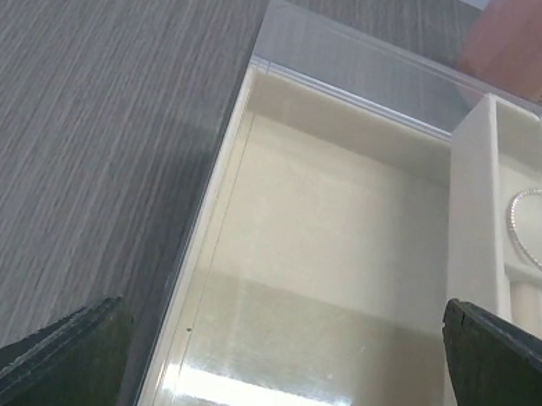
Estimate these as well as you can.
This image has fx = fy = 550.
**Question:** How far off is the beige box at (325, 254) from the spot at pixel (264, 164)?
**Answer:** The spot at pixel (264, 164) and the beige box at (325, 254) are 49 mm apart.

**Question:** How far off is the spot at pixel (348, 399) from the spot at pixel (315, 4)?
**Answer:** The spot at pixel (315, 4) and the spot at pixel (348, 399) are 315 mm apart.

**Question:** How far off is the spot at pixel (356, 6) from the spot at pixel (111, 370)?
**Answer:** The spot at pixel (111, 370) and the spot at pixel (356, 6) are 382 mm apart.

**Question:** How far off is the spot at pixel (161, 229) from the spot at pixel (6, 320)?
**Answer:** The spot at pixel (6, 320) and the spot at pixel (161, 229) are 80 mm apart.

